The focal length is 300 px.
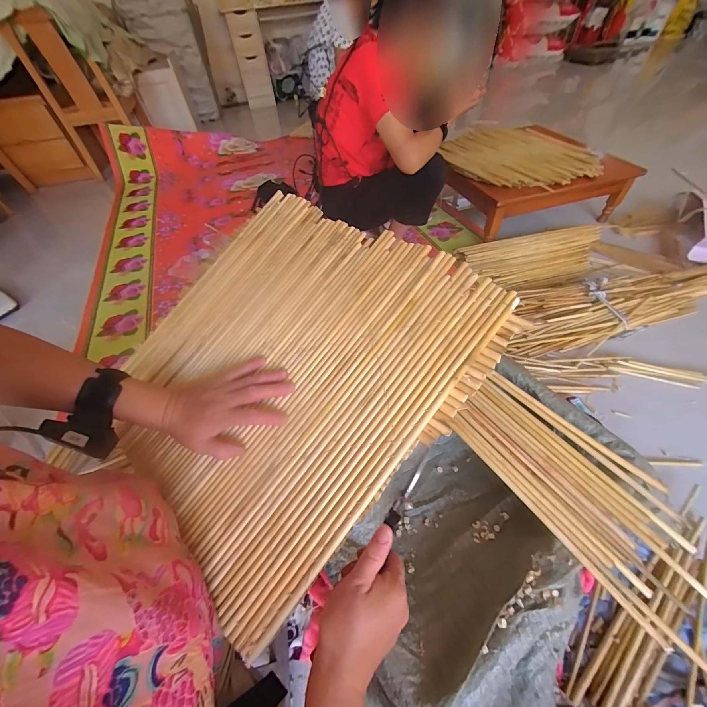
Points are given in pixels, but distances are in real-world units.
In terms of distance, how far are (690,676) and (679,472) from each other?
0.402 metres

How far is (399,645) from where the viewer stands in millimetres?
384

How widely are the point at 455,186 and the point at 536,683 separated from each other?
152.3 centimetres

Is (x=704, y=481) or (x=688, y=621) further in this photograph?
(x=704, y=481)

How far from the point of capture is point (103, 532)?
0.241m

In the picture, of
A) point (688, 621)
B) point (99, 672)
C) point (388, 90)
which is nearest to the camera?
point (99, 672)

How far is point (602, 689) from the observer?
0.513 meters

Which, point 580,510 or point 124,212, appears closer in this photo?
point 580,510

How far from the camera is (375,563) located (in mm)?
281

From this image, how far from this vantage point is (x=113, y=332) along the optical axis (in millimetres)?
1209

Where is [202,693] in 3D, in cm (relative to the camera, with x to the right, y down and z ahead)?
(-12.4, 28.0, 24.9)

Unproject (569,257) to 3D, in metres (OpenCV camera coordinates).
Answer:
(0.908, -0.404, 1.274)

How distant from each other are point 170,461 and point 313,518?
0.744ft

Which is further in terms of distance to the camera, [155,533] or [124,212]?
[124,212]

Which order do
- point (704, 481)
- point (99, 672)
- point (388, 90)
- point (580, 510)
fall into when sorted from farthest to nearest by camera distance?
point (388, 90), point (704, 481), point (580, 510), point (99, 672)

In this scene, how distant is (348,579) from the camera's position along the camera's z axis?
0.911 feet

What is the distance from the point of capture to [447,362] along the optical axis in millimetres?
347

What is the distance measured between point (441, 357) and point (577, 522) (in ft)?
1.085

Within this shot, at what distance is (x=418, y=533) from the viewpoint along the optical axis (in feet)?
1.708

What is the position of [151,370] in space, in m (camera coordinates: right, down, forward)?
(-0.326, 0.027, 0.487)

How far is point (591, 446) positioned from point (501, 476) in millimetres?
172

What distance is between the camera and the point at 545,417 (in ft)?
1.778

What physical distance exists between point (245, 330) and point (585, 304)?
111.8cm
